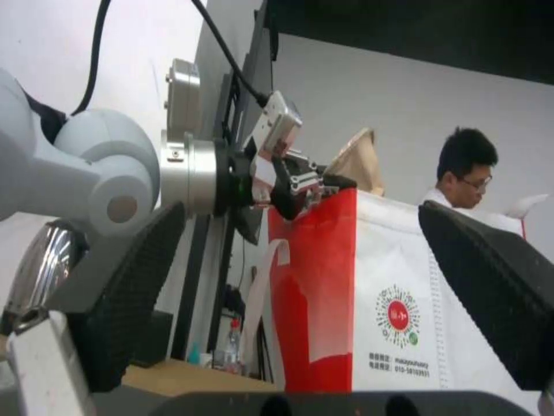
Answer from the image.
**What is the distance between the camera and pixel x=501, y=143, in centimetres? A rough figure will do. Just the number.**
294

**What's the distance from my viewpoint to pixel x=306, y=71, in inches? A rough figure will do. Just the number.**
128

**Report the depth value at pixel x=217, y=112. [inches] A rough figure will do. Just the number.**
44

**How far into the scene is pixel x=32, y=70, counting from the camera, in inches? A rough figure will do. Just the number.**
41

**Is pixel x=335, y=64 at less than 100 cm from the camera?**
no

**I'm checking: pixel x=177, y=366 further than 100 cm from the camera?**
no

